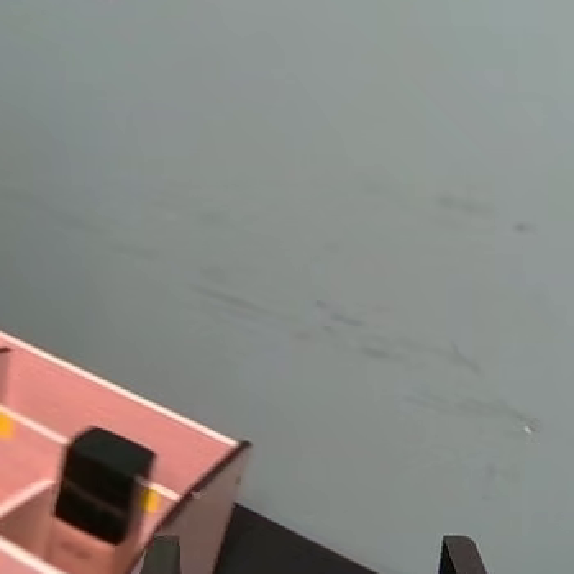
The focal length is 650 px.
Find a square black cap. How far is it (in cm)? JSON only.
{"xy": [102, 484], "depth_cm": 29.3}
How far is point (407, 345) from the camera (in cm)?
47.7
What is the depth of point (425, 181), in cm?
44.5
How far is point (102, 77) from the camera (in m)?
0.516
